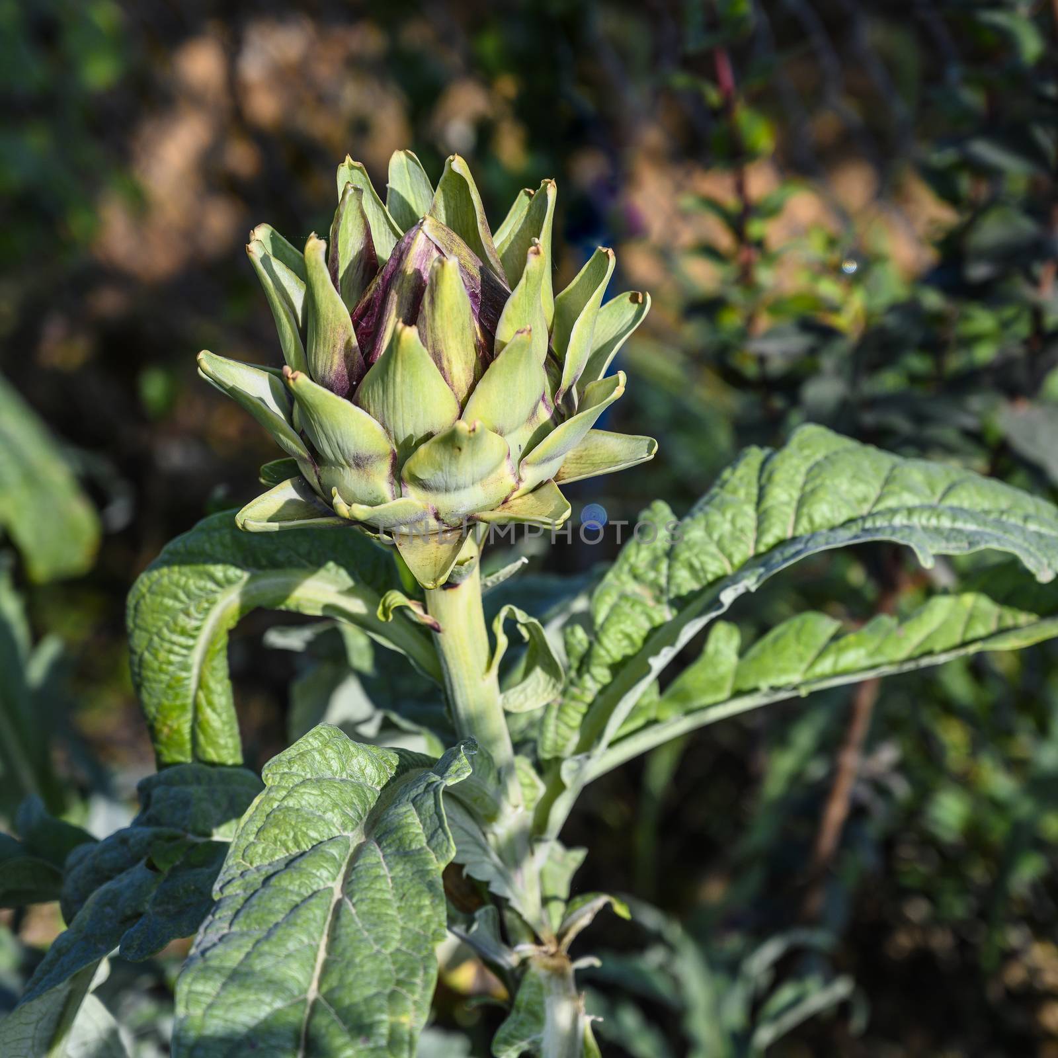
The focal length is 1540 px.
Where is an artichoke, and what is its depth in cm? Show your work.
Pixel: (431, 366)
Endpoints: (237, 516), (647, 296)
Apparent size = √((647 − 237)² + (516 − 296)²) = 465 px
Actual size ≈ 10.4 cm
Depth = focal length × actual size / apparent size = 1540 × 10.4 / 465 = 34.4 cm
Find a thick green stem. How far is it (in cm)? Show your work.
Pixel: (484, 719)
Endpoints: (471, 545), (544, 935)
Apparent size = √((544 − 471)² + (935 − 545)²) = 397 px
Actual size ≈ 9.8 cm
Depth = focal length × actual size / apparent size = 1540 × 9.8 / 397 = 38.0 cm
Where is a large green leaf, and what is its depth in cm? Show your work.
Pixel: (230, 592)
Endpoints: (135, 680), (378, 546)
Apparent size = √((378 − 135)² + (680 − 546)²) = 277 px
Actual size ≈ 7.2 cm
Depth = focal length × actual size / apparent size = 1540 × 7.2 / 277 = 40.0 cm
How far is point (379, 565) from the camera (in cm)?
40.6
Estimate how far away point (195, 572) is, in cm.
40.0
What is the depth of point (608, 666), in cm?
40.3
